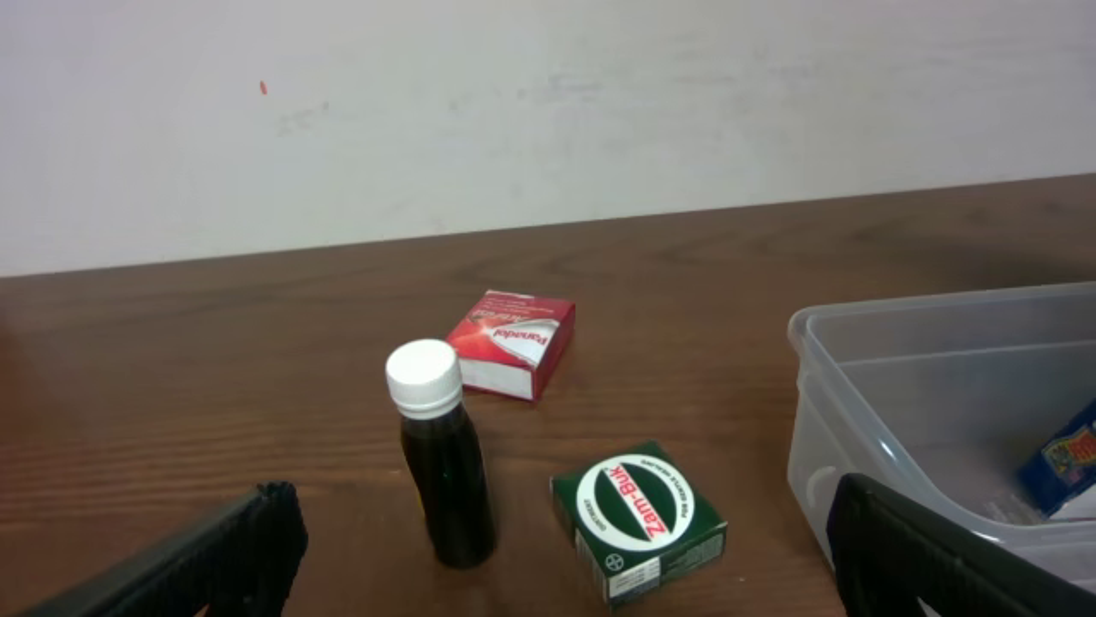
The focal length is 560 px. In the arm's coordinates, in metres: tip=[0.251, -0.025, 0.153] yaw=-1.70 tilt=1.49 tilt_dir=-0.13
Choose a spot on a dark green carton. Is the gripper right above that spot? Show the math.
Dark green carton: at (644, 528)
Spot straight below the gripper: below the picture
Offset right in the picture ~ 0.036 m
Offset up in the picture ~ 0.100 m
Picture right, in the arm's axes = (cos(yaw), sin(yaw)) = (cos(-1.70), sin(-1.70)) = (-0.129, -0.992)
Picture up, in the arm's axes = (-sin(yaw), cos(yaw)) = (0.992, -0.129)
Move = offset right * picture right + offset up * picture up = 0.036 * (-0.129, -0.992) + 0.100 * (0.992, -0.129) = (0.095, -0.049) m
Goal = tip + move = (0.251, -0.025) + (0.095, -0.049) = (0.346, -0.074) m
Length of the move = sqrt(0.095**2 + (-0.049)**2) = 0.107 m
Lined up (within 0.02 m)? 0.107 >= 0.02, so no
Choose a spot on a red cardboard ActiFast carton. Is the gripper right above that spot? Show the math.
Red cardboard ActiFast carton: at (507, 340)
Spot straight below the gripper: below the picture
Offset right in the picture ~ -0.036 m
Offset up in the picture ~ 0.243 m
Picture right, in the arm's axes = (cos(yaw), sin(yaw)) = (cos(-1.70), sin(-1.70)) = (-0.129, -0.992)
Picture up, in the arm's axes = (-sin(yaw), cos(yaw)) = (0.992, -0.129)
Move = offset right * picture right + offset up * picture up = -0.036 * (-0.129, -0.992) + 0.243 * (0.992, -0.129) = (0.246, 0.004) m
Goal = tip + move = (0.251, -0.025) + (0.246, 0.004) = (0.497, -0.021) m
Length of the move = sqrt(0.246**2 + 0.004**2) = 0.246 m
Lined up (within 0.02 m)? 0.246 >= 0.02, so no
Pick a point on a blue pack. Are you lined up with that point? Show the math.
Blue pack: at (1059, 470)
Spot straight below the gripper: below the picture
Offset right in the picture ~ 0.234 m
Offset up in the picture ~ 0.119 m
Picture right, in the arm's axes = (cos(yaw), sin(yaw)) = (cos(-1.70), sin(-1.70)) = (-0.129, -0.992)
Picture up, in the arm's axes = (-sin(yaw), cos(yaw)) = (0.992, -0.129)
Move = offset right * picture right + offset up * picture up = 0.234 * (-0.129, -0.992) + 0.119 * (0.992, -0.129) = (0.088, -0.247) m
Goal = tip + move = (0.251, -0.025) + (0.088, -0.247) = (0.339, -0.272) m
Length of the move = sqrt(0.088**2 + (-0.247)**2) = 0.262 m
Lined up (within 0.02 m)? 0.262 >= 0.02, so no
